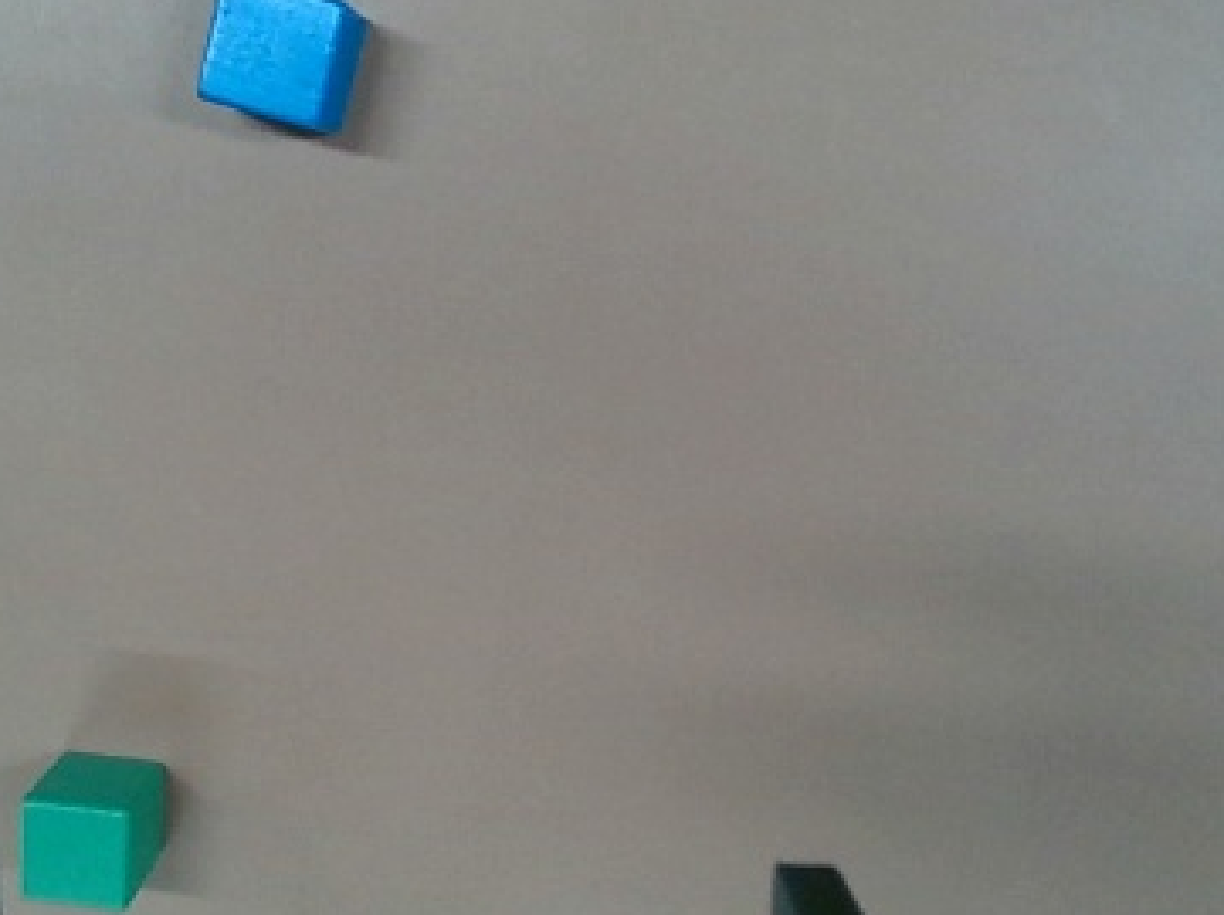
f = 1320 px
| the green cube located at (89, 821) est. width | 63 mm |
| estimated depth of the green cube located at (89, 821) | 569 mm |
